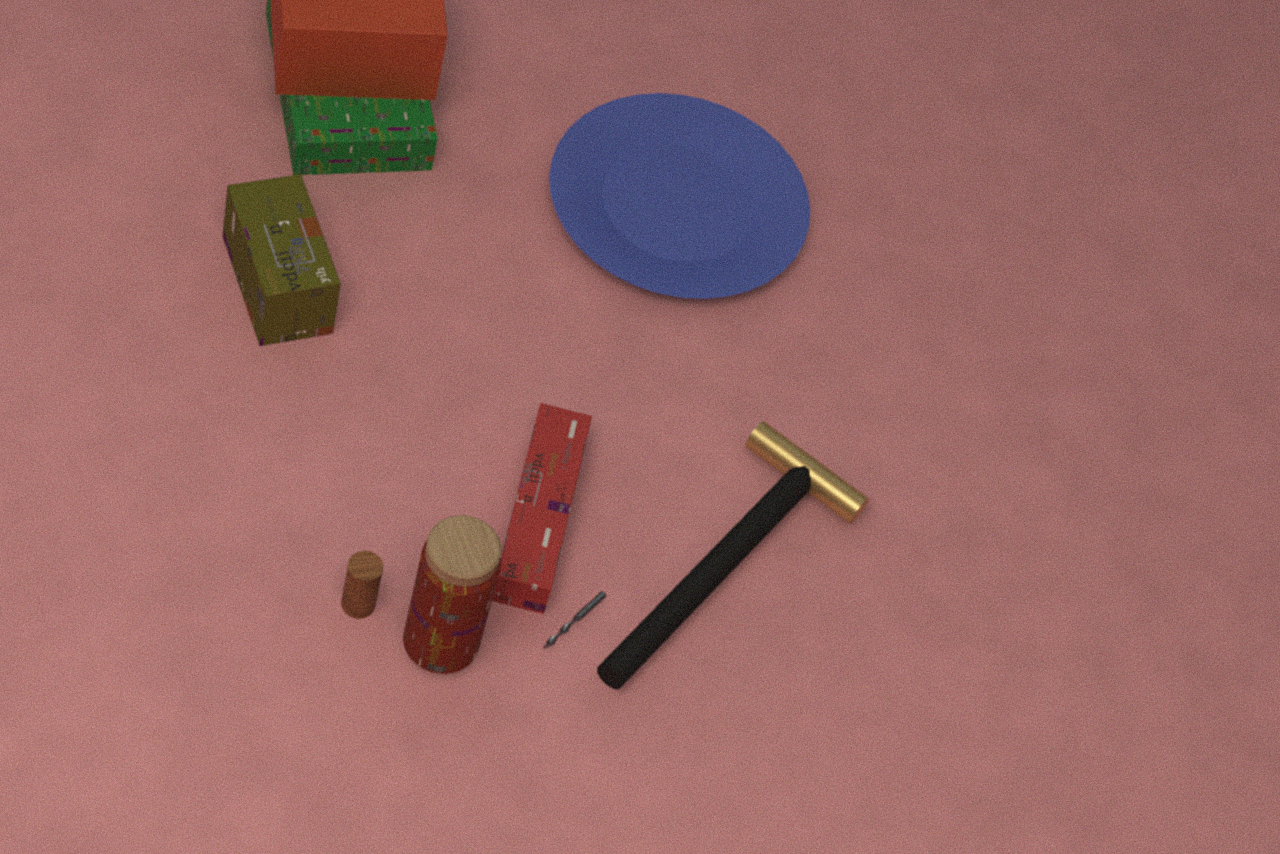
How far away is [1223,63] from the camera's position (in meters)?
2.692

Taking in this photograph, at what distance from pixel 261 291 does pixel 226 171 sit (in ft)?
0.622

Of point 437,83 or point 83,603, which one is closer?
point 83,603

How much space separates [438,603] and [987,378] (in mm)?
601

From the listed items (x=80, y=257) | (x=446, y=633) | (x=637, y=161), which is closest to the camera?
(x=446, y=633)

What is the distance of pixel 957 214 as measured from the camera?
251.2cm

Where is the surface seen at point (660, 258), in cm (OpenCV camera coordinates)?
(1.8, -14.7, 241.2)

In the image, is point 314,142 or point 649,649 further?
point 314,142

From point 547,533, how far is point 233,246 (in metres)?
0.377

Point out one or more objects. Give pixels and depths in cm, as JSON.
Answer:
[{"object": "hammer", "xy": [736, 545], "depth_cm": 222.5}, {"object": "box", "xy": [280, 259], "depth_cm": 225.2}]

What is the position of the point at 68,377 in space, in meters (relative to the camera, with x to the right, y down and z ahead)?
(-0.462, -0.040, 2.231)

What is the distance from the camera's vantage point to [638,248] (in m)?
2.414

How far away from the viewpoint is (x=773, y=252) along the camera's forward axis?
2.428 meters

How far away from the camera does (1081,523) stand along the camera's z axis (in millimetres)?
2334

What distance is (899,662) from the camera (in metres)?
2.219

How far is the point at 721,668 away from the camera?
2.185m

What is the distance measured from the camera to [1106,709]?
223.0cm

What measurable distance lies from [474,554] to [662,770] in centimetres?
23.7
